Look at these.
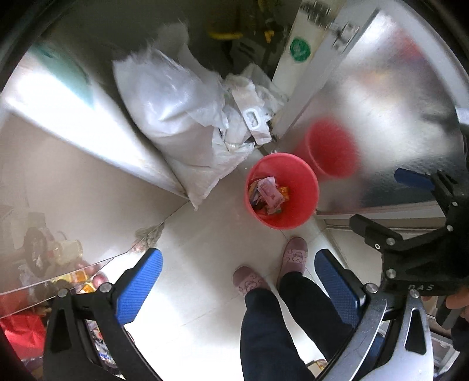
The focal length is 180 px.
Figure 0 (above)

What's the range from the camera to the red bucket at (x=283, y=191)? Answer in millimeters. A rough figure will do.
645 mm.
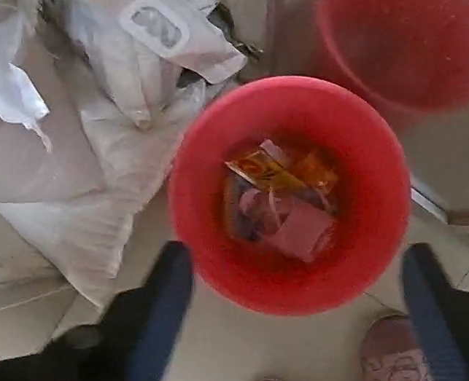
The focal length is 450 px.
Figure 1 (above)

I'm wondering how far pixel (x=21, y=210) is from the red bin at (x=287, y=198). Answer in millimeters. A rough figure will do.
321 mm.
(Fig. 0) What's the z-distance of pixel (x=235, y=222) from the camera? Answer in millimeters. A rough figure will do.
683 mm.
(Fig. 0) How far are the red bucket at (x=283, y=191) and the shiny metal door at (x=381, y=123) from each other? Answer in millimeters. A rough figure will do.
458 mm.
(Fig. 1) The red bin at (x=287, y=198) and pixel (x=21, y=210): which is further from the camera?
The red bin at (x=287, y=198).
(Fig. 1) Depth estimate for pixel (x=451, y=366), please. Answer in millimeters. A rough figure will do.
82 mm.
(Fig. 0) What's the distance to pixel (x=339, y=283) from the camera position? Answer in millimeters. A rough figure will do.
71 mm.
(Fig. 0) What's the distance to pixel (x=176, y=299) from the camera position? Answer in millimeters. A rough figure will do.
637 mm.
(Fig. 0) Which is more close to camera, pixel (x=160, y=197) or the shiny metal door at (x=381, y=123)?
The shiny metal door at (x=381, y=123).
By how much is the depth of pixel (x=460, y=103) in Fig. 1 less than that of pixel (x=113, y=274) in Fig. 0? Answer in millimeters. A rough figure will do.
348 mm.
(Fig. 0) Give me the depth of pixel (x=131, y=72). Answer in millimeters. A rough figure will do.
188 mm.
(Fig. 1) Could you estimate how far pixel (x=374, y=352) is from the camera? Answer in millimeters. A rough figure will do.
572 mm.
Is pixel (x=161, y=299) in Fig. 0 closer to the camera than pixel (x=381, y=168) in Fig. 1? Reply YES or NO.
NO.
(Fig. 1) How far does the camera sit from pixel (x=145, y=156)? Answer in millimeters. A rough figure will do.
485 mm.
